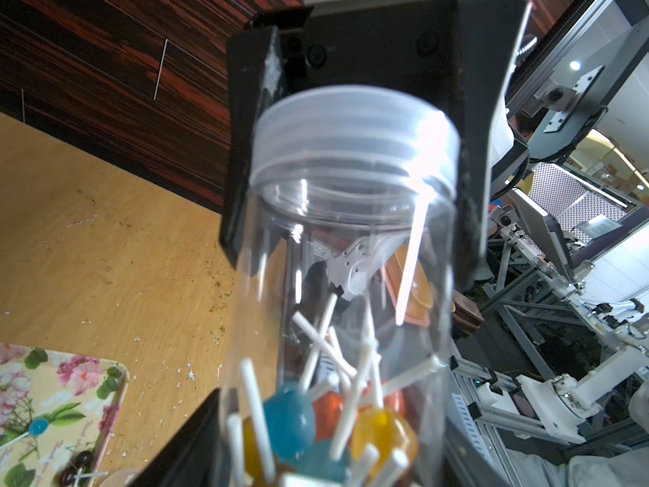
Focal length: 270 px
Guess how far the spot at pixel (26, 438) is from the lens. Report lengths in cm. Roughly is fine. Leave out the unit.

25

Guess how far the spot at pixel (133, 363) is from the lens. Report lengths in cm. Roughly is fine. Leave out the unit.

34

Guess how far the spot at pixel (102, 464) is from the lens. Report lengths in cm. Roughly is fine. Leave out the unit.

27

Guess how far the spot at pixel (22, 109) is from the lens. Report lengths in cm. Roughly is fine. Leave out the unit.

52

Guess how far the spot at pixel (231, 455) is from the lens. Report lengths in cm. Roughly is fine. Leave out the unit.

6

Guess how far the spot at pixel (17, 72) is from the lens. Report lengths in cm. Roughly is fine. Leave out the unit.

49

